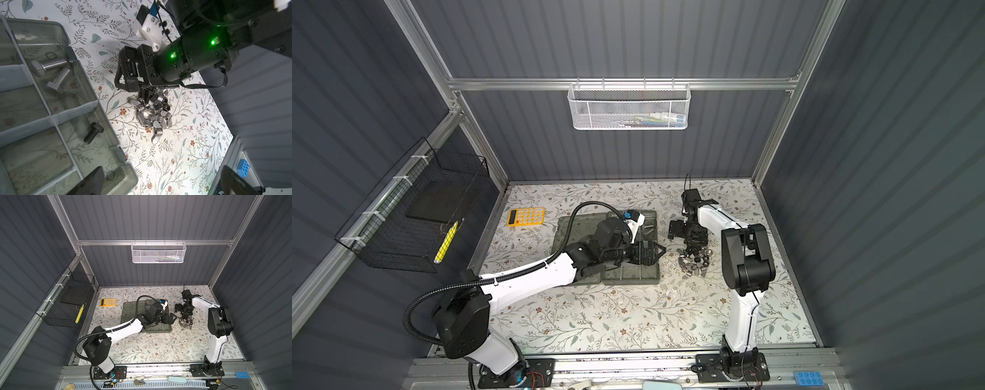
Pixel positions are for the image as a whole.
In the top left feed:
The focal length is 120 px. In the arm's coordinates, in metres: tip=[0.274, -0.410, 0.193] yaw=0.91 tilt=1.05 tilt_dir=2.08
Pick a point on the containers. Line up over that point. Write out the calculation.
Containers: pixel (76, 110)
Going straight down, the gripper lands at: (108, 170)
Gap right in the picture ≈ -0.073 m
Gap up in the picture ≈ 0.079 m
Picture right, in the arm's axes = (cos(yaw), sin(yaw)) = (cos(0.91), sin(0.91)) = (0.614, 0.790)
Picture up, in the arm's axes = (-sin(yaw), cos(yaw)) = (-0.790, 0.614)
Move = gap right * picture right + gap up * picture up = -0.073 * (0.614, 0.790) + 0.079 * (-0.790, 0.614) = (-0.107, -0.009) m
Goal = tip + move = (0.274, -0.410) + (-0.107, -0.009) = (0.167, -0.419) m
Distance to move = sqrt((-0.107)^2 + (-0.009)^2) = 0.107 m
Lined up already (within 0.02 m)? 0.107 >= 0.02, so no
